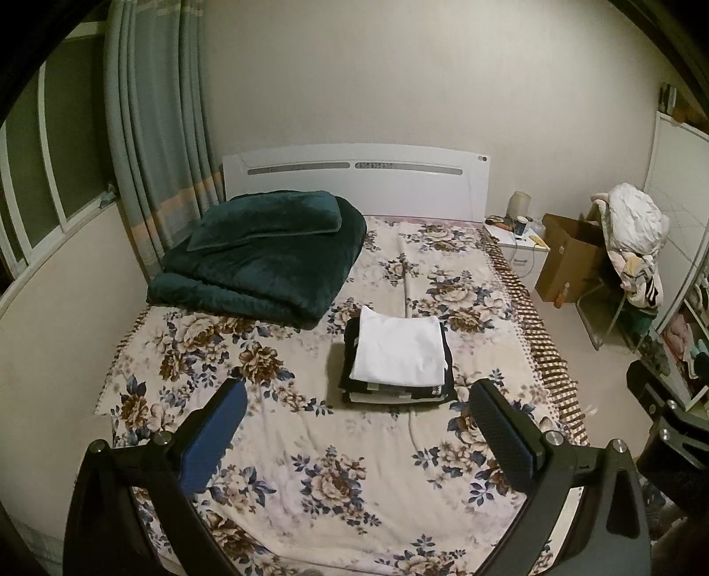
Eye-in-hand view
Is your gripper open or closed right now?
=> My gripper is open, with its fingers spread wide apart.
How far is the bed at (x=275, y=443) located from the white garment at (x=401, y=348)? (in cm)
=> 40.9cm
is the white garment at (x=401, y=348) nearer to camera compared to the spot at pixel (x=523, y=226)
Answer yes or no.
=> yes
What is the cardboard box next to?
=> The cardboard box is next to the white bedside cabinet, between it and the chair piled with fabric.
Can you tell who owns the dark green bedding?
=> No, I can't tell who owns it from this photo.
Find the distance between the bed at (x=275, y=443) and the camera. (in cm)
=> 61.7cm
